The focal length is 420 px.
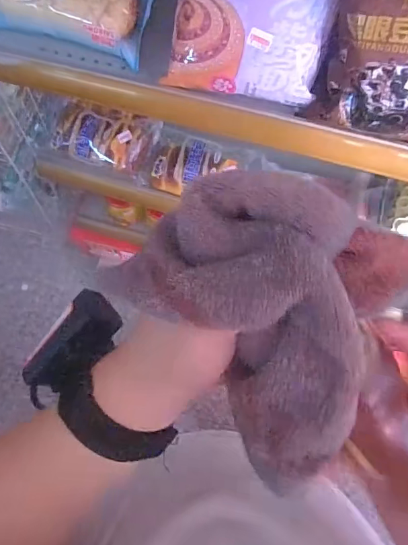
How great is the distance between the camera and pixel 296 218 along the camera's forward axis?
0.585ft

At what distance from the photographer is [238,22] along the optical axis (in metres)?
0.38

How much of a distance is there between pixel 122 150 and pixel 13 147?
0.584 feet

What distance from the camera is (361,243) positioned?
184 millimetres

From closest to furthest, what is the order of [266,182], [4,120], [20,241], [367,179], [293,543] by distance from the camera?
[266,182], [293,543], [4,120], [367,179], [20,241]

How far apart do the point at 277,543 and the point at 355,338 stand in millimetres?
199

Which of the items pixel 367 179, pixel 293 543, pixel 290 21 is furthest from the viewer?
pixel 367 179

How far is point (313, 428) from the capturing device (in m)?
0.20

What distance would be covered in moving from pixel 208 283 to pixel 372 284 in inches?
2.78

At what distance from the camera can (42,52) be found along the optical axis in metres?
0.46

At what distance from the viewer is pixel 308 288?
6.54 inches

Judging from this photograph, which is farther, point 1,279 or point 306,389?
point 1,279

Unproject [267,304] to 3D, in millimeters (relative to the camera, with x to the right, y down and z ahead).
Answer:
(25, 12, 170)

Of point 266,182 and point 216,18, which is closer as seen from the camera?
point 266,182

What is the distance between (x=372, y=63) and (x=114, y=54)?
272 millimetres

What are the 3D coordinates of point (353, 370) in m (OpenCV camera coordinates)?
(0.056, 0.036, 0.168)

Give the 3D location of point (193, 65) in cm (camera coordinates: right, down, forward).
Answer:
(-1.1, -21.4, 41.1)

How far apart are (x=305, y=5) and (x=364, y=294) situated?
0.32m

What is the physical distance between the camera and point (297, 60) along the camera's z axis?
392 millimetres

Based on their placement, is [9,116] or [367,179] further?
[367,179]

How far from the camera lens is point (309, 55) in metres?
0.39

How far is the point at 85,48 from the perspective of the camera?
1.479ft

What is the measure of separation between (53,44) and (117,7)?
0.290 feet
